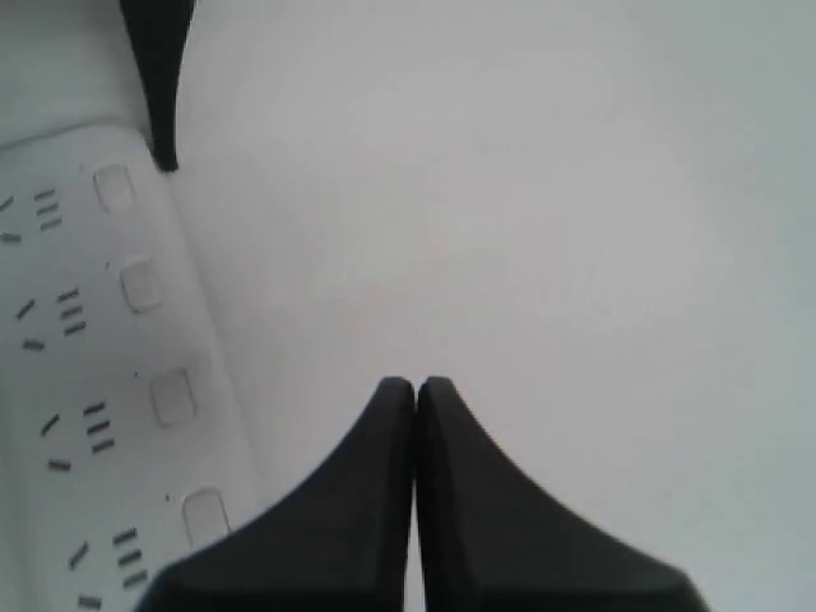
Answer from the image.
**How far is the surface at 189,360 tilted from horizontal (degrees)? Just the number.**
11

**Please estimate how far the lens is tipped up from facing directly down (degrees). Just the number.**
18

